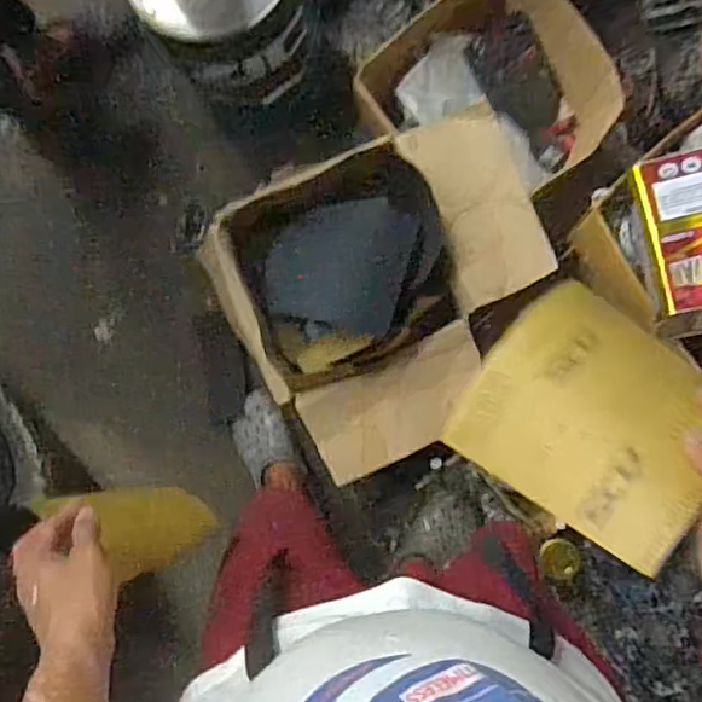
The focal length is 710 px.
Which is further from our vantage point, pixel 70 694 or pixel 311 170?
pixel 311 170

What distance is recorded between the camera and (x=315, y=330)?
136.1 centimetres

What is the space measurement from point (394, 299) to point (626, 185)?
0.420 metres

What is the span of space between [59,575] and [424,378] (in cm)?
79.0

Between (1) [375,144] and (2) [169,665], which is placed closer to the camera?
(2) [169,665]

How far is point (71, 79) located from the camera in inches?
58.79

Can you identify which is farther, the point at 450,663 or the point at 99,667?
the point at 99,667

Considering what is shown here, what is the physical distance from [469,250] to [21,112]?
95.0cm

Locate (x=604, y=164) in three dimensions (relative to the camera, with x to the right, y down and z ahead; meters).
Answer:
(0.504, -0.366, 1.438)

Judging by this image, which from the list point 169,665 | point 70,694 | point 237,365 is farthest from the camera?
point 237,365

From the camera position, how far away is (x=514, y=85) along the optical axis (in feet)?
4.387

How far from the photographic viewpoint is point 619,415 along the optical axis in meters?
0.524

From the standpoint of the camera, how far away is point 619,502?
49.1 centimetres

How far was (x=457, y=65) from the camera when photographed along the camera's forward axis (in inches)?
52.51

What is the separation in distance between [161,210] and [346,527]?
747mm

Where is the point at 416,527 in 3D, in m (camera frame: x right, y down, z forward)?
(0.126, 0.345, 1.349)

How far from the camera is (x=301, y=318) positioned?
1.361 meters

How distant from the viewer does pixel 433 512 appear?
4.403 feet

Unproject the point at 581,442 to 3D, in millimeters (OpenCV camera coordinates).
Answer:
(169, 69, 516)

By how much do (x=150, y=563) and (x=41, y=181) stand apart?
1.143 meters

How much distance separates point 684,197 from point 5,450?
1.148 meters

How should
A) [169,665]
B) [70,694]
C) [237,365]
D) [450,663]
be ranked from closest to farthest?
1. [450,663]
2. [70,694]
3. [169,665]
4. [237,365]

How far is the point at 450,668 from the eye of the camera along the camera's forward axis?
0.367 m
